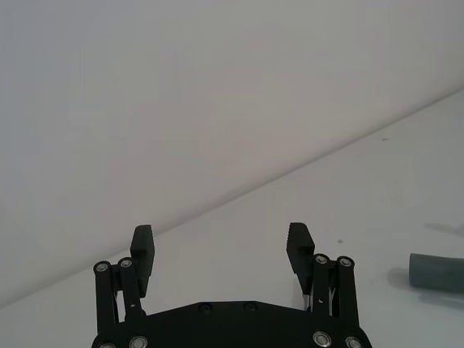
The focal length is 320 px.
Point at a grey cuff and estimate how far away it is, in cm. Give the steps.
Pixel: (437, 272)
Edge pixels: (437, 291), (441, 256)
Size in pixels = √((441 − 437)² + (291 − 256)²) = 35 px
Actual size ≈ 2.8 cm
Distance = focal length × actual size ÷ size in pixels = 320 × 2.8 ÷ 35 = 25.6 cm
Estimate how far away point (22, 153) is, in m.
0.341
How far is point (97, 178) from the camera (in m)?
0.387
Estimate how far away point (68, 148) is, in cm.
35.8
